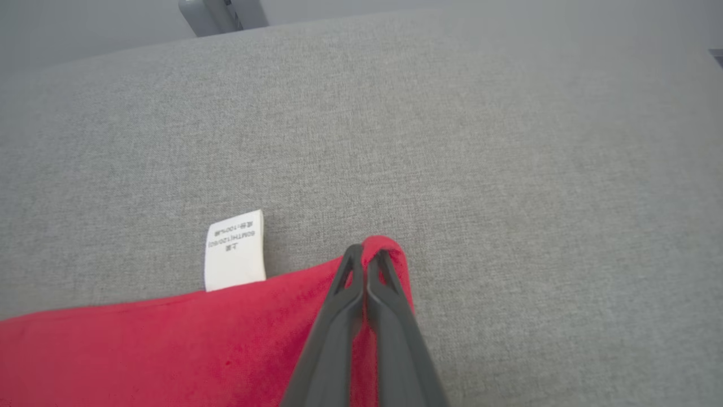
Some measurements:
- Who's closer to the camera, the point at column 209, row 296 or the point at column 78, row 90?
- the point at column 209, row 296
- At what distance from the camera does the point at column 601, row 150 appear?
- roughly 14.1 cm
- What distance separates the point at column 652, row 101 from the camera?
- roughly 15.1 cm
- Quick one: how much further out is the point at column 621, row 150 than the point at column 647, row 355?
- roughly 2.9 cm
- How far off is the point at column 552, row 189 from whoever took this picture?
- roughly 13.4 cm
